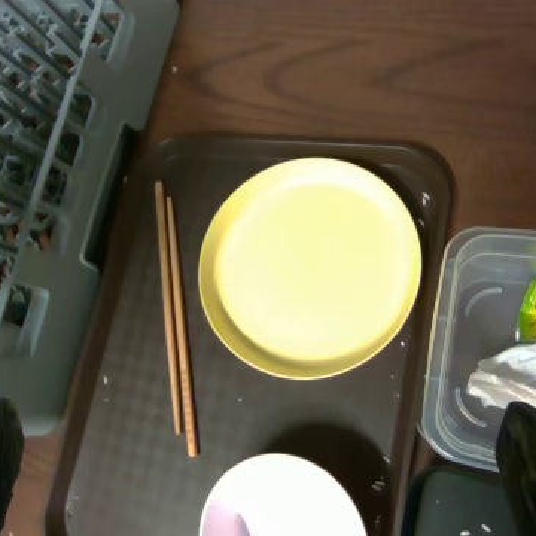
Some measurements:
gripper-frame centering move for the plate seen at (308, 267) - right by 4.5cm, then down by 10.2cm
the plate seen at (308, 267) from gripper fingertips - 32.3cm
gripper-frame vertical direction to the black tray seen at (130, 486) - down
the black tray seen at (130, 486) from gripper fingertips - 37.9cm
